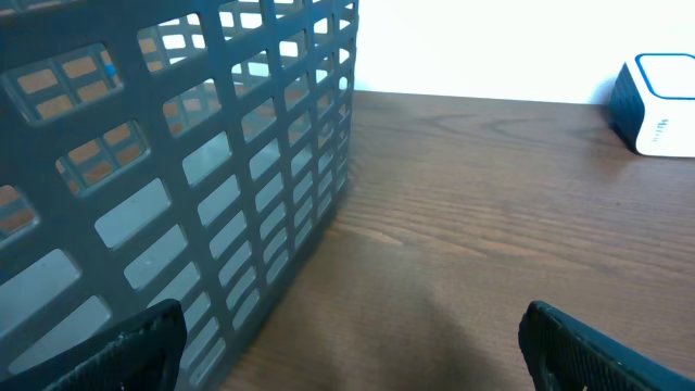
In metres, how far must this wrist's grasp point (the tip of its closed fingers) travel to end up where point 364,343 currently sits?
0.17

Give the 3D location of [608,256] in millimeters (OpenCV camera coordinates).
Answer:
(225, 53, 303)

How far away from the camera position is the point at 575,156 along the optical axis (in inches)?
16.73

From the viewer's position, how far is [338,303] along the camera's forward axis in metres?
0.28

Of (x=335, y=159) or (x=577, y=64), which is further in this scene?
(x=577, y=64)

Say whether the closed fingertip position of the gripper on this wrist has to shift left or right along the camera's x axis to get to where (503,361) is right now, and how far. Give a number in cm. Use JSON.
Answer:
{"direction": "right", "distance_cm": 10.5}

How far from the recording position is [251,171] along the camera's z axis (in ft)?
0.60

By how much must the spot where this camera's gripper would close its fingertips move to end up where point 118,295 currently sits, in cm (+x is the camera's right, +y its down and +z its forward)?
(-7.8, 0.1, 2.4)

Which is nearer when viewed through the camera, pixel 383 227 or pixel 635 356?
pixel 635 356

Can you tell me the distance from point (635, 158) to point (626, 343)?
10.78 inches

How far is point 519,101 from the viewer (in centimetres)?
55.0

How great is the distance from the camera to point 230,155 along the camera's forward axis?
0.16 meters

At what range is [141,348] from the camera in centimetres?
8.0

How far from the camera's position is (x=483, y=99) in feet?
1.84

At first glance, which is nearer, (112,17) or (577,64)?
(112,17)

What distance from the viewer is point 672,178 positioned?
38.3cm

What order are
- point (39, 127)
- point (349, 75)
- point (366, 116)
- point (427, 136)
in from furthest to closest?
point (366, 116) > point (427, 136) > point (349, 75) > point (39, 127)

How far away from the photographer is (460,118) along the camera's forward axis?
513 millimetres

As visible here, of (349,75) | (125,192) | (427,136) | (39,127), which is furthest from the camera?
(427,136)

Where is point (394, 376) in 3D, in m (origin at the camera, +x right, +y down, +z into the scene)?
(0.030, 0.119, 0.232)

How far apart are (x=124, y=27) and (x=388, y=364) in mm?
233

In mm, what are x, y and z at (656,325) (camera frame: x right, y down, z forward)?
(222, 94, 252)

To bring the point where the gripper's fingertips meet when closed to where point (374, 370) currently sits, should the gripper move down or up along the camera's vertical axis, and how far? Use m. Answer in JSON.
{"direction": "down", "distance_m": 0.084}

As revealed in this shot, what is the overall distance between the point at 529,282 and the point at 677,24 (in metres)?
0.44

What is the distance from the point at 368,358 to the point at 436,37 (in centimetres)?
47.2

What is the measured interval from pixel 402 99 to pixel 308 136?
0.38 meters

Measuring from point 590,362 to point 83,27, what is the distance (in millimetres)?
137
